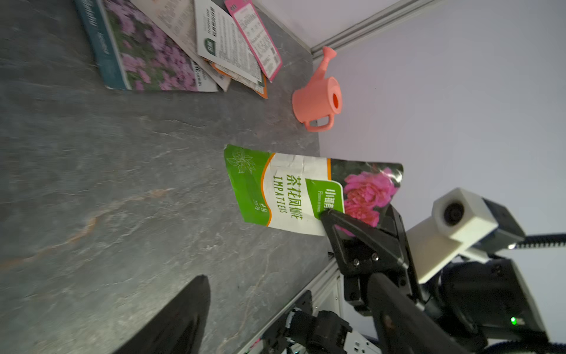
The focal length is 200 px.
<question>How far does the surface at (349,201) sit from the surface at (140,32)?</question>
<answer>35.7 cm</answer>
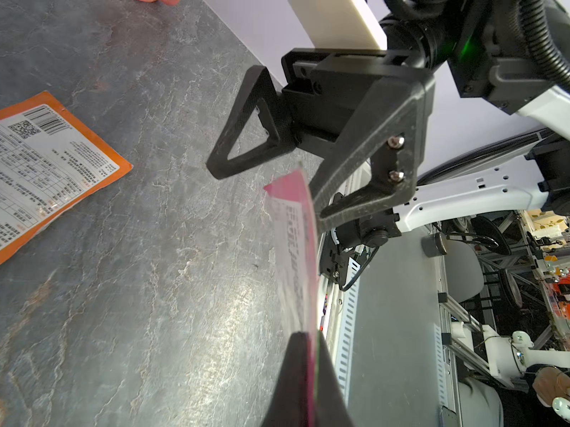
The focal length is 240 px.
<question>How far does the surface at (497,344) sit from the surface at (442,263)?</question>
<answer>27.9 cm</answer>
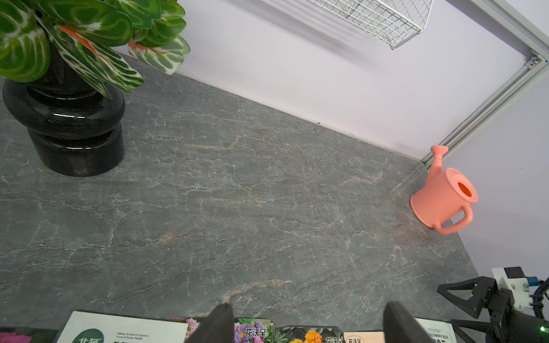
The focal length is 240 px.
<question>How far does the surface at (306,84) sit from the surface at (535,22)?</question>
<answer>54.1 cm</answer>
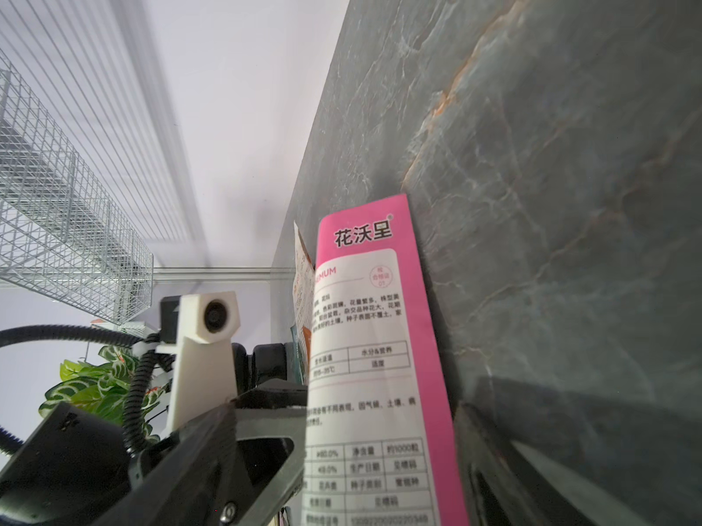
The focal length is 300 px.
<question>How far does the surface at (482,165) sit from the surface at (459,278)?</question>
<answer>3.5 cm</answer>
